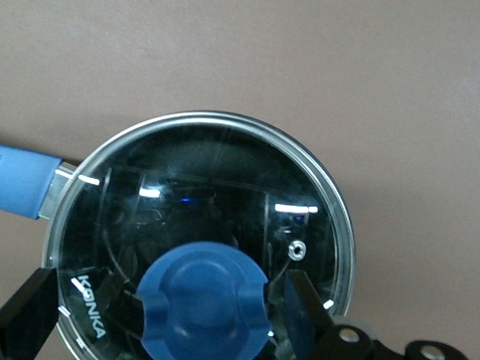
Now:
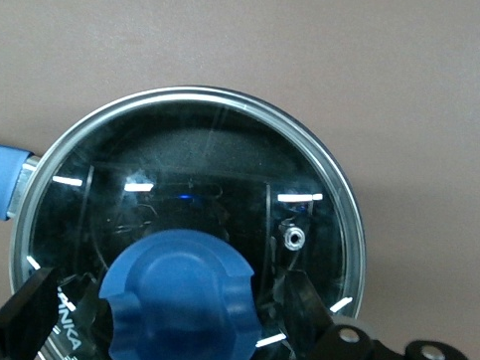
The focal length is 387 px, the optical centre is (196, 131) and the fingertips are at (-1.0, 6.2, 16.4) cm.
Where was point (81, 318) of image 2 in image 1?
[99, 306]
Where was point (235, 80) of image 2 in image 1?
[244, 98]
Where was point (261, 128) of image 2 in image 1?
[268, 147]
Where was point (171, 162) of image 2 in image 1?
[182, 170]
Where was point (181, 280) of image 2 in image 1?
[204, 284]
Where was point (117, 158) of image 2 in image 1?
[137, 166]
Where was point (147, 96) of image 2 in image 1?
[171, 119]
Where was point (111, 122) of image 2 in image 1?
[137, 140]
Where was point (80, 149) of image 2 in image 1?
[112, 160]
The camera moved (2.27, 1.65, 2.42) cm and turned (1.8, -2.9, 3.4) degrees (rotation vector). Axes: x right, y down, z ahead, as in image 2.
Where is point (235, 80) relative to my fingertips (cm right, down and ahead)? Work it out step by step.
Match in image 1: (244, 98)
Lens distortion: small
Corrected for the turn = (244, 98) rotated by (-1.8, 2.9, -3.4) degrees = (262, 107)
Disparity in x = 262 - 235 = 27 px
Pixels from centre = 262 - 196 = 66 px
Depth = (focal length * move right - pixels from centre * move ahead) / disparity = (387 * 2.27 - 66 * 2.42) / 27 = (878.49 - 159.72) / 27 = 718.77 / 27 = 26.6 cm
Right of the camera = (x - centre x) * depth / focal length = (235 - 196) * 26.6 / 387 = 2.7 cm
Down from the camera = (y - centre y) * depth / focal length = (80 - 131) * 26.6 / 387 = -3.5 cm
Offset = (right, down, depth) - fingertips = (2.7, -3.5, 26.6) - (-1.0, 6.2, 16.4) = (3.7, -9.7, 10.2) cm
If I closed now, would that point be between the fingertips? no
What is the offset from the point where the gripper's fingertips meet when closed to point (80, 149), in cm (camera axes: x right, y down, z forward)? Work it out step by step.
Match in image 1: (112, 160)
Lens distortion: small
Corrected for the turn = (112, 160) rotated by (-1.8, 2.9, -3.4) degrees = (134, 176)
Disparity in x = 134 - 80 = 54 px
Pixels from centre = 134 - 196 = -62 px
Depth = (focal length * move right - pixels from centre * move ahead) / disparity = (387 * 2.27 - (-62) * 2.42) / 54 = (878.49 - (-150.04)) / 54 = 1028.53 / 54 = 19.0 cm
Right of the camera = (x - centre x) * depth / focal length = (80 - 196) * 19.0 / 387 = -5.7 cm
Down from the camera = (y - centre y) * depth / focal length = (149 - 131) * 19.0 / 387 = 0.9 cm
Offset = (right, down, depth) - fingertips = (-5.7, 0.9, 19.0) - (-1.0, 6.2, 16.4) = (-4.7, -5.3, 2.6) cm
If I closed now, would that point be between the fingertips? no
